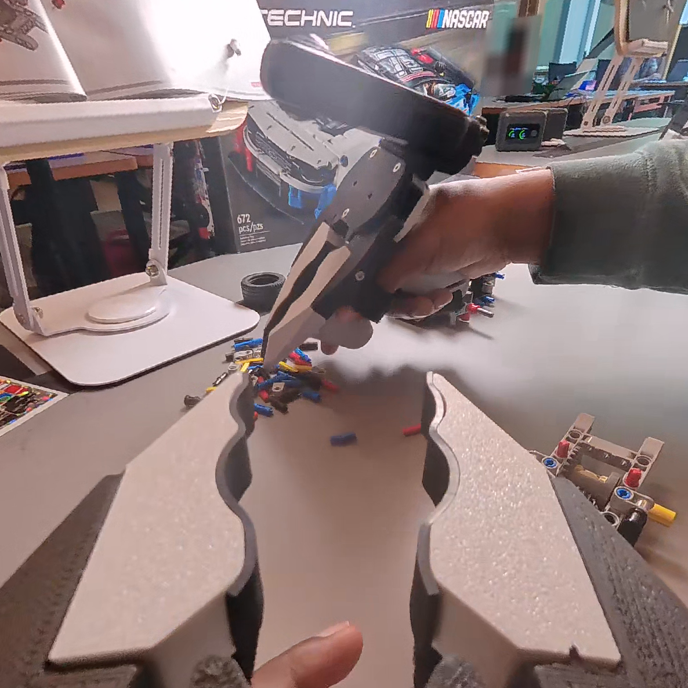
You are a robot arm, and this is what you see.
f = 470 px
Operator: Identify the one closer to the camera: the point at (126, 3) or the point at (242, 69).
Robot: point at (126, 3)
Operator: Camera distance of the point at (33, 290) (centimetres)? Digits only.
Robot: 230.9
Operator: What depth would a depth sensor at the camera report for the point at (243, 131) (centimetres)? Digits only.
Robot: 58.3
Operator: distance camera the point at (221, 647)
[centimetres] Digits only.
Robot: 6.3
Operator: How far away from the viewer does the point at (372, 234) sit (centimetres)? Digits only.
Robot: 28.1
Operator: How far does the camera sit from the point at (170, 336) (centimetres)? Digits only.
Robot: 40.4
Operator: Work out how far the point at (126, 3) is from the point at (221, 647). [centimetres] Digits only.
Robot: 43.6
